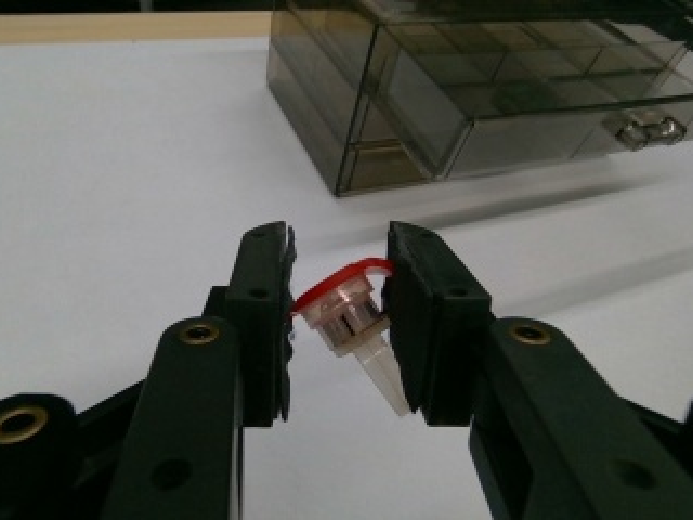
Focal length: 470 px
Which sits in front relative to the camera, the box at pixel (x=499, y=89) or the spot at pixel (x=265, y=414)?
The spot at pixel (x=265, y=414) is closer to the camera.

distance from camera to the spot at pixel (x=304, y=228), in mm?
About 261 mm.

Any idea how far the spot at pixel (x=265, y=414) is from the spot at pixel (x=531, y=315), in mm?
Roughly 207 mm.

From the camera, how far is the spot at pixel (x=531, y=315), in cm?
The depth is 25.5 cm.

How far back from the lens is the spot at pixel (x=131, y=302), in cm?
Roughly 20.6 cm.

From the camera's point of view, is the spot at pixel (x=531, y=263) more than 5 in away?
yep

